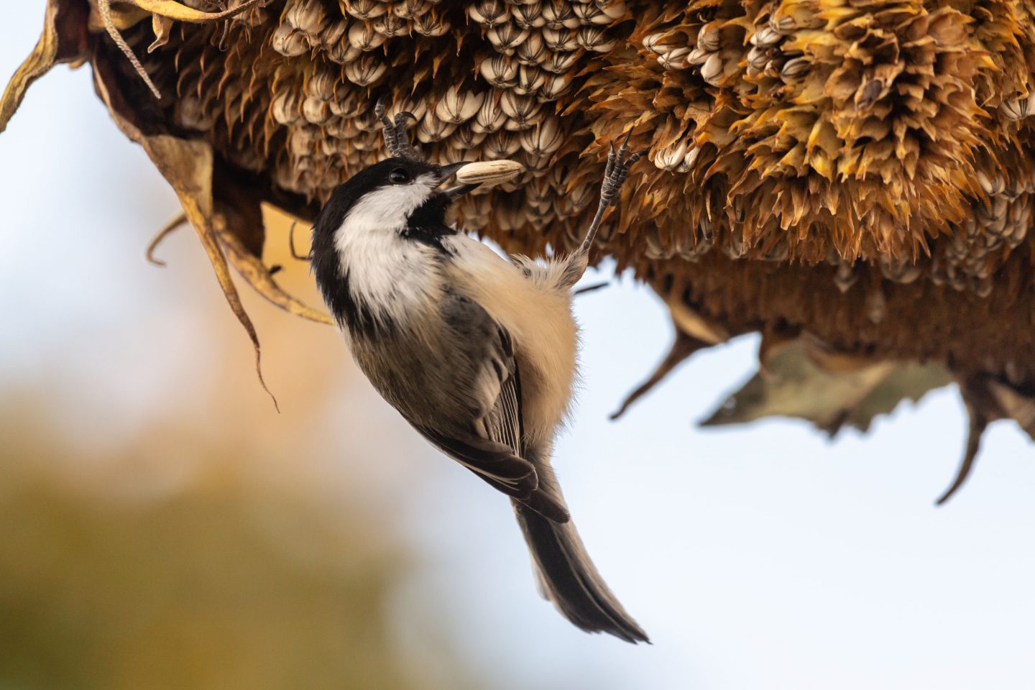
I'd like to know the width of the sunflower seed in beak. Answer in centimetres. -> 0.5 cm
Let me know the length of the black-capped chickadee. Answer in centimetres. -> 12.8 cm
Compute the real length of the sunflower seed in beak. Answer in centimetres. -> 1.4 cm
